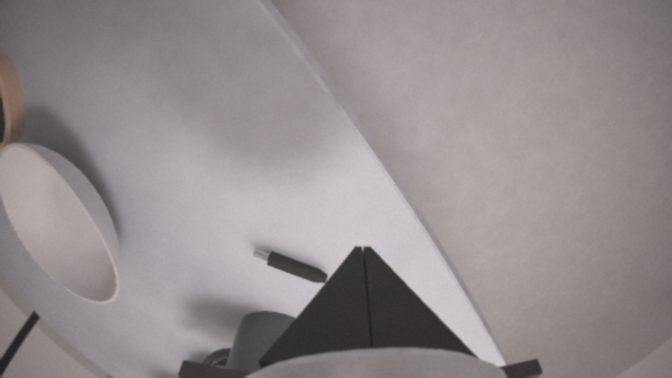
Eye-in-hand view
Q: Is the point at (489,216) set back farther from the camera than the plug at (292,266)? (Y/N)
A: Y
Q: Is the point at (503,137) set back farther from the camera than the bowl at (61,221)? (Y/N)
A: Y
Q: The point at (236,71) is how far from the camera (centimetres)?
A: Around 14.1 centimetres.
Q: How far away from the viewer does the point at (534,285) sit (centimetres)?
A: 119.6 centimetres.
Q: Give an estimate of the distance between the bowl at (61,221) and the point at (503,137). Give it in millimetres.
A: I'd say 1057 millimetres.
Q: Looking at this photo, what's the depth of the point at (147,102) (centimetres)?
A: The depth is 15.0 centimetres.
